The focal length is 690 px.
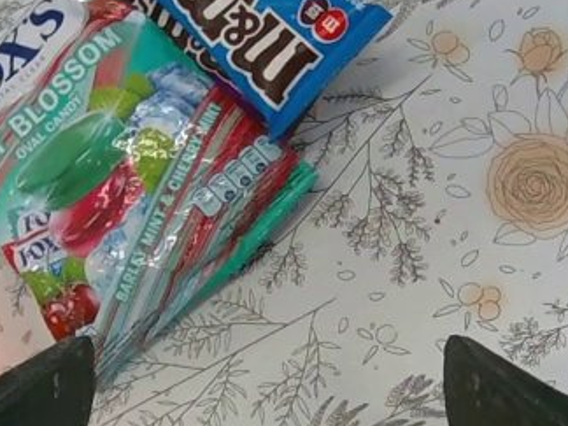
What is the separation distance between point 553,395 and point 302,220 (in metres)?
0.19

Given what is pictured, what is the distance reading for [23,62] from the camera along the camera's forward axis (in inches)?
11.82

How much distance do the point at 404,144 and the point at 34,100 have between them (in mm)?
158

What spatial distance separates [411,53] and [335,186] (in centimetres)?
6.6

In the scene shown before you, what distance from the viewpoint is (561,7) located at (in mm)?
291

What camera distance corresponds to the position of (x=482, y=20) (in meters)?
0.30

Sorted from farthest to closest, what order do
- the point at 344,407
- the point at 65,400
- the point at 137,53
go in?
the point at 137,53 > the point at 344,407 > the point at 65,400

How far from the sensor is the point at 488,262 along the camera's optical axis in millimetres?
273

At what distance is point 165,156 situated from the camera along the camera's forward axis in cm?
28.1

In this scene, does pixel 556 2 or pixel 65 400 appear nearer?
pixel 65 400

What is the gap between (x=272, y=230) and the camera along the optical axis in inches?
11.60

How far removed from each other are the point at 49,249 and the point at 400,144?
0.15 metres

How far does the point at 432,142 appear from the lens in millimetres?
289

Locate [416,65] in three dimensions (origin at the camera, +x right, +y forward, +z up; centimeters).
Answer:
(5.6, 29.8, 6.2)

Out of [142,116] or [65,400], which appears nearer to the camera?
[65,400]

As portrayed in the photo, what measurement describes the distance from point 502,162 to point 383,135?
0.05m

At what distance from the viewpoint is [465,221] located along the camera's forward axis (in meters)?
0.28

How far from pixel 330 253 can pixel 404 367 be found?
5.5 cm

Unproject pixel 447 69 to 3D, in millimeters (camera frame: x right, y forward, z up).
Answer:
(69, 295, 60)

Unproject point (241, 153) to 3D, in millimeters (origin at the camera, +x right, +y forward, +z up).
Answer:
(-17, 281, 24)

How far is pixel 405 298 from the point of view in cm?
27.7

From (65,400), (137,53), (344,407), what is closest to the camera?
(65,400)
